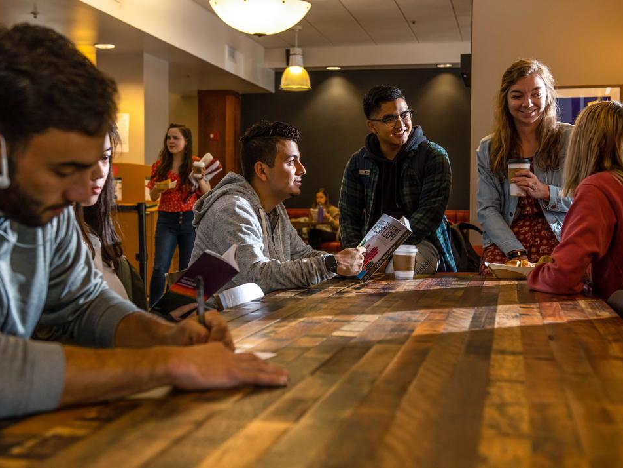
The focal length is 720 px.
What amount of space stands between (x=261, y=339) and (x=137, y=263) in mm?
5930

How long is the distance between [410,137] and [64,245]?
2516 mm

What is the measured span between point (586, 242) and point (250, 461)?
177cm

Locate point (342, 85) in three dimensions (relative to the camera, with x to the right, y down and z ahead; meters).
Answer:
(0.52, -2.50, 12.19)

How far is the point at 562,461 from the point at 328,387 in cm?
39

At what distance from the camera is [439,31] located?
1041 cm

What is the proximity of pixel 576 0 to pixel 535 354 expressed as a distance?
4288 millimetres

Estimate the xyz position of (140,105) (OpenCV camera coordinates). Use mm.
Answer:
(-2085, -1566, 8822)

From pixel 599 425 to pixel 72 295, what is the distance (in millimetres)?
988

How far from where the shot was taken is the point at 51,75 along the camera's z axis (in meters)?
1.10

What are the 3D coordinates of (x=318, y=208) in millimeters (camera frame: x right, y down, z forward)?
(95, -359, 10047)

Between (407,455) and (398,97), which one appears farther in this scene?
(398,97)

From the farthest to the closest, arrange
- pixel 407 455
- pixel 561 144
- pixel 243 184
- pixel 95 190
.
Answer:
pixel 561 144 > pixel 243 184 > pixel 95 190 > pixel 407 455

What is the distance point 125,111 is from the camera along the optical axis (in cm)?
886

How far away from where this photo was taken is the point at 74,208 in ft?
6.60

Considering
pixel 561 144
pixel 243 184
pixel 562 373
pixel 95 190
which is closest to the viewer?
pixel 562 373

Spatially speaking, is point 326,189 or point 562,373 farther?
point 326,189

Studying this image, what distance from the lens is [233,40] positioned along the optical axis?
404 inches

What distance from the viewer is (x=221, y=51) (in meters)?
9.81

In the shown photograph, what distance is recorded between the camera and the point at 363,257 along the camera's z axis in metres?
2.63

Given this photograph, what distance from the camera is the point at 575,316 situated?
6.13ft

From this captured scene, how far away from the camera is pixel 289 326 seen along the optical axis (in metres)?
1.66
